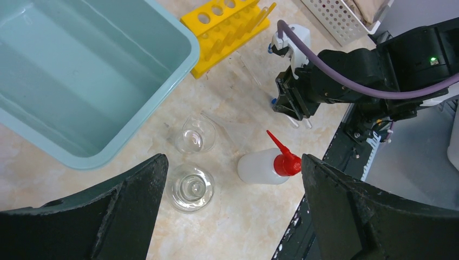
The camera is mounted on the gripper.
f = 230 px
If the gripper stays where it is, which is farther from its fingertips, the squeeze bottle or the teal bin at (99, 55)?
the teal bin
If the teal bin at (99, 55) were picked up and set down at the yellow holed rack at (220, 14), which way would it have moved across the image: left or right?
right
From the yellow holed rack at (220, 14), is the teal bin at (99, 55) down or up in the frame?
down
